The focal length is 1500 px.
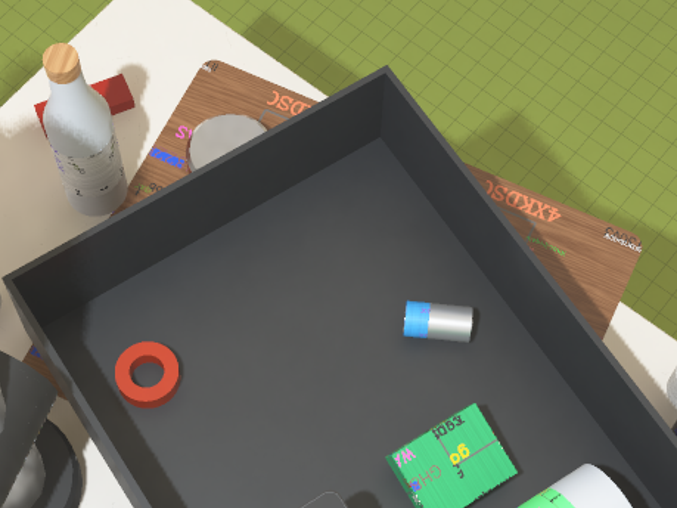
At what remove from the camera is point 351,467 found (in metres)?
1.34

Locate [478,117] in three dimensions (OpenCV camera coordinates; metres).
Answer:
(0.225, -0.219, 2.409)

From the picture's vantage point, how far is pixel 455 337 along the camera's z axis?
137.2cm

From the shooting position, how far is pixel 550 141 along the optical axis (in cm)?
239.2

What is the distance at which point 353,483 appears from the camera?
133.2cm

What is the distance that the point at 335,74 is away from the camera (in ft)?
8.01

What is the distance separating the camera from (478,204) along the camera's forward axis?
1.34m

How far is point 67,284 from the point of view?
1.35 meters

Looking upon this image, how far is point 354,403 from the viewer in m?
1.36
